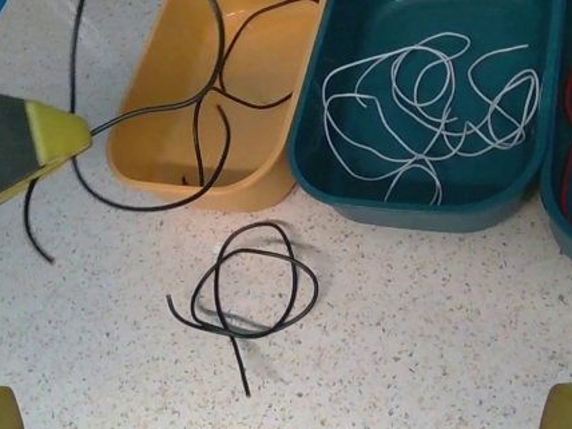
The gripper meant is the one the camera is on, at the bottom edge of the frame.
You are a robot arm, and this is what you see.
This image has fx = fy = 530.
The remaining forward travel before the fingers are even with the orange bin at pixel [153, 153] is 0.387 metres.
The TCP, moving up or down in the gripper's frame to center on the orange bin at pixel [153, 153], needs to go 0.085 metres down.
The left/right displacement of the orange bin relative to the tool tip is 0.112 metres left.
